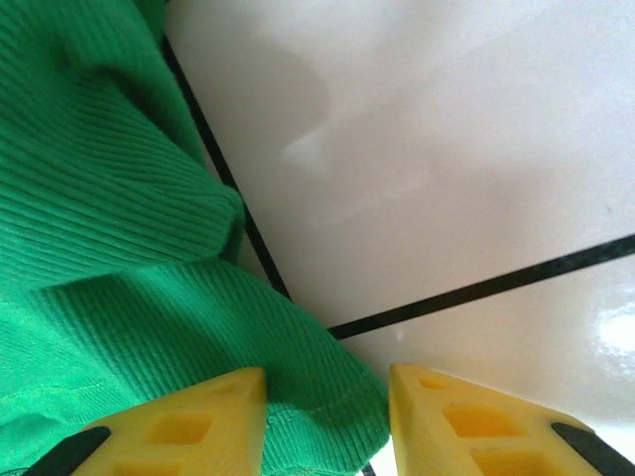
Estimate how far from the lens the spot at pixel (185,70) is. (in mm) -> Around 105 mm.
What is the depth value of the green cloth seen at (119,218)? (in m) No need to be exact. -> Around 0.08 m.
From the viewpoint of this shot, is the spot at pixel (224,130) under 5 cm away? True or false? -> False.
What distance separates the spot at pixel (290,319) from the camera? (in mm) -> Around 97 mm.
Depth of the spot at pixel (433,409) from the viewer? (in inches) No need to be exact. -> Around 3 in.
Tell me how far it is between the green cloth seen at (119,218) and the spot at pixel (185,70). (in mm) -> Around 51 mm.
